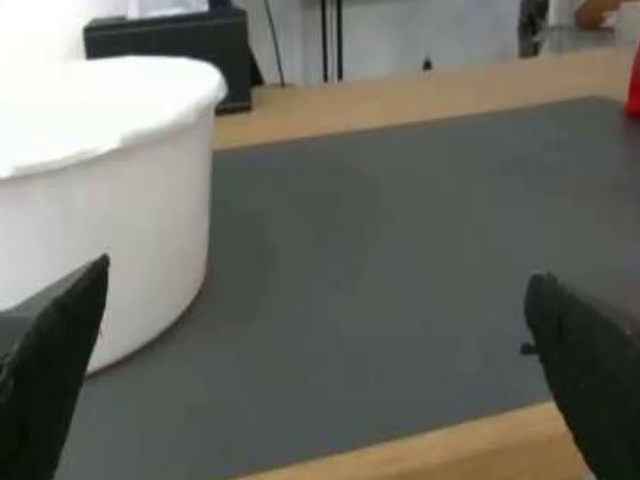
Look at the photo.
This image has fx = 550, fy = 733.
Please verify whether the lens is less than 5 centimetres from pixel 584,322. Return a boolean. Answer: False
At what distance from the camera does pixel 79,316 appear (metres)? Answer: 0.107
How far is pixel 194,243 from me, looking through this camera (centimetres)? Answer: 29.9
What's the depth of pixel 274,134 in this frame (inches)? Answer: 24.2
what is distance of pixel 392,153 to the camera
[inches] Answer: 21.1
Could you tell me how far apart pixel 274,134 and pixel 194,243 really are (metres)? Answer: 0.329
